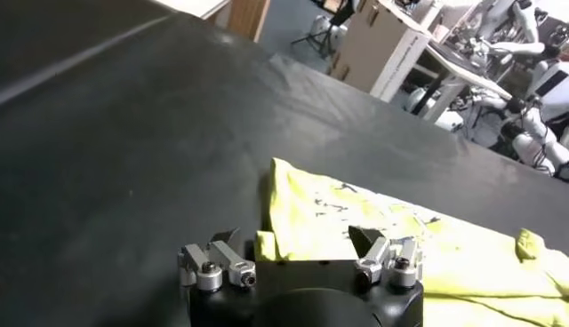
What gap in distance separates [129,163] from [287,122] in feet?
0.741

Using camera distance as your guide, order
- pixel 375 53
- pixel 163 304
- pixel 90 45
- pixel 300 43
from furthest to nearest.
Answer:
pixel 300 43 > pixel 375 53 > pixel 90 45 > pixel 163 304

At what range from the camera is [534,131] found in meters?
1.555

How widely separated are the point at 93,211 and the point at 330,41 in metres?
3.485

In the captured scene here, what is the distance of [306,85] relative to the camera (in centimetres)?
54.3

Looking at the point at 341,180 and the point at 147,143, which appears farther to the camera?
the point at 341,180

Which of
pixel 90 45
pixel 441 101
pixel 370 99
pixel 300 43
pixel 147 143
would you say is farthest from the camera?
pixel 300 43

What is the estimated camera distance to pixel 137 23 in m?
0.465

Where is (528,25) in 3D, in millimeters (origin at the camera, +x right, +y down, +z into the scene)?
(1843, -1054, 2194)

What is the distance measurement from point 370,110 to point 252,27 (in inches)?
26.48

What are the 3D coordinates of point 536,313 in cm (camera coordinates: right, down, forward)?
(27.3, 16.1, 31.5)

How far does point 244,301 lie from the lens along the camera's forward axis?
144 mm

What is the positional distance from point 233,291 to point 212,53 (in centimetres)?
43.4

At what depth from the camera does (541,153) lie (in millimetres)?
1635

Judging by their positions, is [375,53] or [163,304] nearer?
[163,304]

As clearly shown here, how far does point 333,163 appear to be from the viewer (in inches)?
15.63

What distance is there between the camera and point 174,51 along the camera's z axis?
17.58 inches

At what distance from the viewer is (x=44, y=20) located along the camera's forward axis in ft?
1.224

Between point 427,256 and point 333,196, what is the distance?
12.1 centimetres

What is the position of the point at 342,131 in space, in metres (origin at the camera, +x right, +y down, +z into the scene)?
(0.092, -0.052, 0.470)

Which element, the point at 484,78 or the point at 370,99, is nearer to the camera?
the point at 370,99

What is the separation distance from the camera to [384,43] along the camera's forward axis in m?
1.248

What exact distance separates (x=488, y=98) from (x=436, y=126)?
1.812m
